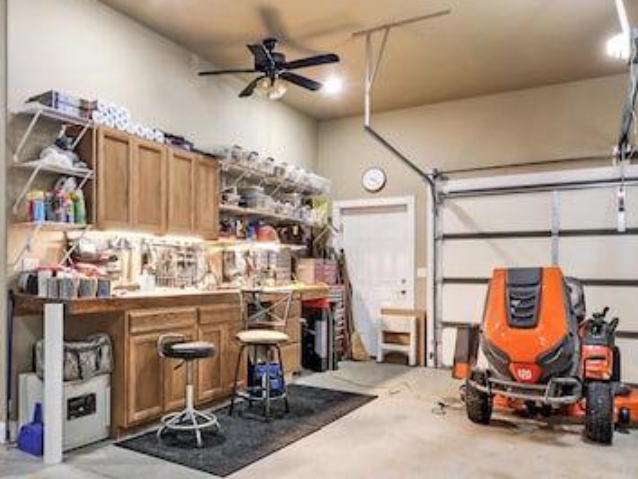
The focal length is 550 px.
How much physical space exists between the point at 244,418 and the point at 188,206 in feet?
6.53

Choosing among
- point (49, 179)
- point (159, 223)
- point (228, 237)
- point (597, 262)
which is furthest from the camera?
point (597, 262)

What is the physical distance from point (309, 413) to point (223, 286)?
1.91 meters

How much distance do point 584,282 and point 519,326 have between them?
2856mm

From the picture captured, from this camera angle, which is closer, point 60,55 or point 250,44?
point 60,55

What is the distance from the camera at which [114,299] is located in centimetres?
364

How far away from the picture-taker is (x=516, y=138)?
7283mm

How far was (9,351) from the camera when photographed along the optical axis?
11.5ft

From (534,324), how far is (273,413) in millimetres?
2168

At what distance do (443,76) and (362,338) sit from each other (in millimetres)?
3524

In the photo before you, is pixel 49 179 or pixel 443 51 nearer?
pixel 49 179

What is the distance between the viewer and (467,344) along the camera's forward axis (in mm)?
5273

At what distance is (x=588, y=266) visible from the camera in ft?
22.8

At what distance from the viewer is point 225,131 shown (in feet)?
20.1

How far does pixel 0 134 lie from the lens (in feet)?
11.9

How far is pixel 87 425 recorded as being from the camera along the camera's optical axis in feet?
11.6

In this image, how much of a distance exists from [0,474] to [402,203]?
19.6 feet

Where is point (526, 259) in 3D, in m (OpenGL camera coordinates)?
(2.47, -0.28, -7.18)

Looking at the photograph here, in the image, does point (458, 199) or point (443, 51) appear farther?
point (458, 199)

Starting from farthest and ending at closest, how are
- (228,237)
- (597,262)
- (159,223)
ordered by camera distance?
(597,262) > (228,237) > (159,223)

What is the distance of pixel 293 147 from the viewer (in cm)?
767

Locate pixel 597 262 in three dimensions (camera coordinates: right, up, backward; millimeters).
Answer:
(3132, -309, -6913)

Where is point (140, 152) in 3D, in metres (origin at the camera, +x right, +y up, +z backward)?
(-1.49, 0.71, -4.40)
